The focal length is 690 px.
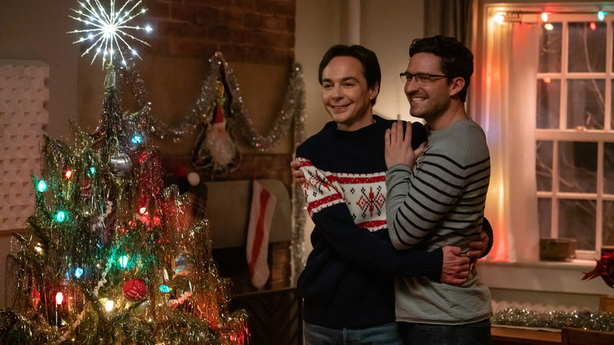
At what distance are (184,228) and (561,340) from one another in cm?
165

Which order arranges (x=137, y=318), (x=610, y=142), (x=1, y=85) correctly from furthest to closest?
1. (x=610, y=142)
2. (x=1, y=85)
3. (x=137, y=318)

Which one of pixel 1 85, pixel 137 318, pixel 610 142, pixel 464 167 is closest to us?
pixel 464 167

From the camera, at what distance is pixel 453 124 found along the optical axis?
6.42 ft

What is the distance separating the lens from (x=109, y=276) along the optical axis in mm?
2604

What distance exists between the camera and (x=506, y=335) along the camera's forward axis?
328 centimetres

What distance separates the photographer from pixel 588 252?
4.57m

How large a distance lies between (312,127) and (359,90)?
2714 millimetres

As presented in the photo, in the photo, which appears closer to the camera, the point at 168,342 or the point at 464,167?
the point at 464,167

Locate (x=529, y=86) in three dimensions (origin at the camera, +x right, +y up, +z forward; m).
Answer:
(1.45, 0.56, 4.54)

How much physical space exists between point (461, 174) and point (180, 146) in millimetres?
2491

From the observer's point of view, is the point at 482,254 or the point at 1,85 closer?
the point at 482,254

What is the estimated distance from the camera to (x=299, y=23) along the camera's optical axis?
15.6 ft

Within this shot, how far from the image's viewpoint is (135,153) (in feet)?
9.02

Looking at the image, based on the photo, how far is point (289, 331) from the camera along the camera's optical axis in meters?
4.61

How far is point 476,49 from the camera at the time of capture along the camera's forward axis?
4590 millimetres

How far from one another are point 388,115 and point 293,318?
1513 mm

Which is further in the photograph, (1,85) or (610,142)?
(610,142)

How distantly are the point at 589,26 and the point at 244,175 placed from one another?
8.02 ft

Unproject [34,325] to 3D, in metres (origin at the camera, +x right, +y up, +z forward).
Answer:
(-0.97, -0.54, 2.47)

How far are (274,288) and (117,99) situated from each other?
2.20m

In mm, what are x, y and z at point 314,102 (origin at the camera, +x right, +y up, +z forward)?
(52, 483, 4816)

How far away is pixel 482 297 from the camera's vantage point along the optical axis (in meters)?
1.99
